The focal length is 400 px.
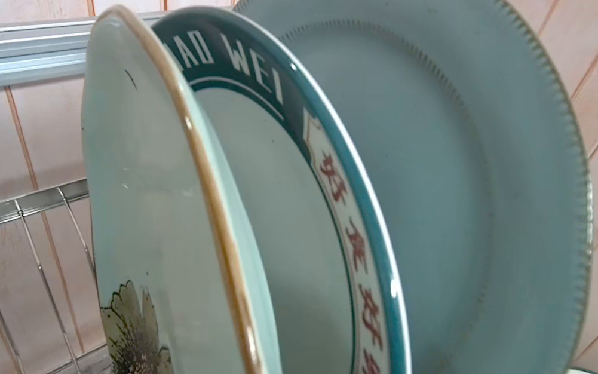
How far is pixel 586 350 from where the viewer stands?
0.628 meters

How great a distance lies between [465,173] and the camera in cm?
14.8

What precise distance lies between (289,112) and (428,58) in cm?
6.4

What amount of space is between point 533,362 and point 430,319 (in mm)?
38

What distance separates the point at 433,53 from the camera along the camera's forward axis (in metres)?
0.152

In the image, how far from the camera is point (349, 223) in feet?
0.354

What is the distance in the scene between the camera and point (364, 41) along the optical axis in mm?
174

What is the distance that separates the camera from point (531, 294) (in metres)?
0.129

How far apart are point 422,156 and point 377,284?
0.253 feet

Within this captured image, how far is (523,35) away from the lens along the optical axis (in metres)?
0.126

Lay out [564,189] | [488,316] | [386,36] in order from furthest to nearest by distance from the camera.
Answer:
1. [386,36]
2. [488,316]
3. [564,189]

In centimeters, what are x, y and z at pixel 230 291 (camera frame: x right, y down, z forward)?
(-1.3, 1.9, 7.6)

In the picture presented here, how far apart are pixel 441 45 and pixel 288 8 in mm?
80

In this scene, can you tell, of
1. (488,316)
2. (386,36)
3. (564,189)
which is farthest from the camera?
(386,36)

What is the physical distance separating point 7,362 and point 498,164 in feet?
1.761

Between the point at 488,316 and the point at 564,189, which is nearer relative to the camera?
the point at 564,189

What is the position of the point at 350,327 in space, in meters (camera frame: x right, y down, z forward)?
(0.015, 0.039, 0.121)

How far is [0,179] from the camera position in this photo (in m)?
0.341

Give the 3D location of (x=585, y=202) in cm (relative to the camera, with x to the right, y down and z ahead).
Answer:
(7.9, 0.4, 11.6)

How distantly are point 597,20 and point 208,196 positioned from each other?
1.980 feet

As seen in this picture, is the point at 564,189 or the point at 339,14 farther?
the point at 339,14

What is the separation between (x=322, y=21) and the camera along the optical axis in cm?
18.6
